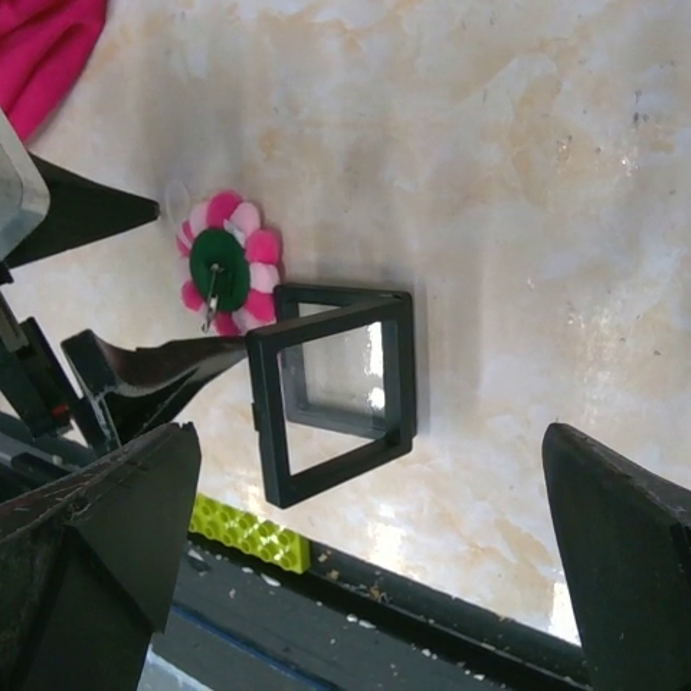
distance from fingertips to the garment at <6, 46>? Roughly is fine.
31 cm
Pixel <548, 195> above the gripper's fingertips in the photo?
yes
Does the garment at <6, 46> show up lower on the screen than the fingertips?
no
